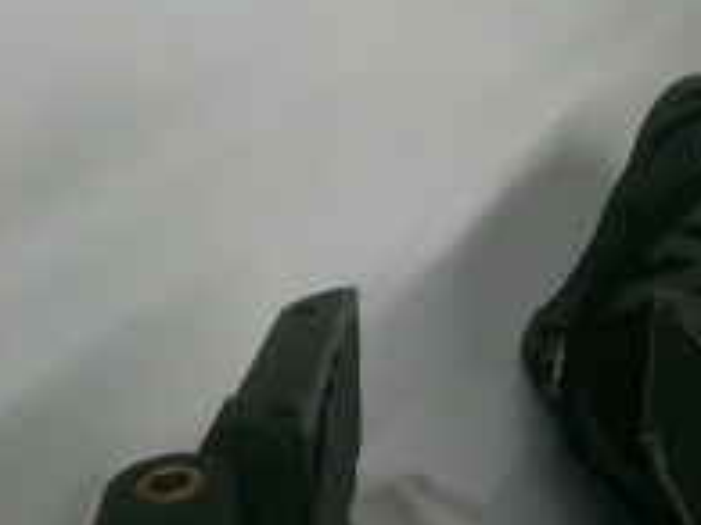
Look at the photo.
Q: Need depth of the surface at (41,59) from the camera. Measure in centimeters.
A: 19.0 centimeters
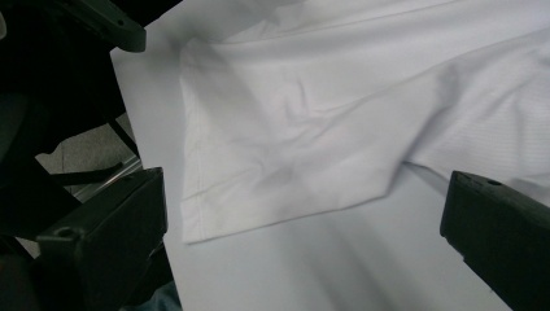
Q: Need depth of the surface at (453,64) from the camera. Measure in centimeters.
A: 17.1 centimeters
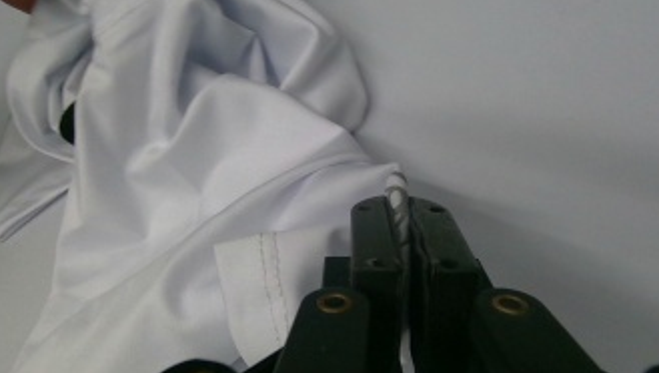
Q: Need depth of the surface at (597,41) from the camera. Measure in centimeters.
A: 15.2 centimeters
